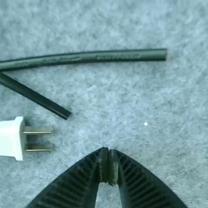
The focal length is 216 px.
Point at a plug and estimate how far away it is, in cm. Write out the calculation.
Location: (2, 138)
Edge pixels: (9, 120), (9, 156)
Span in pixels = 156 - 120 = 36 px
Actual span ~ 2.0 cm
Distance = focal length * actual span / span in pixels = 216 * 2.0 / 36 = 12.0 cm
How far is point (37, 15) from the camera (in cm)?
9.6
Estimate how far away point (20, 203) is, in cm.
15.4
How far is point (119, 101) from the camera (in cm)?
11.4
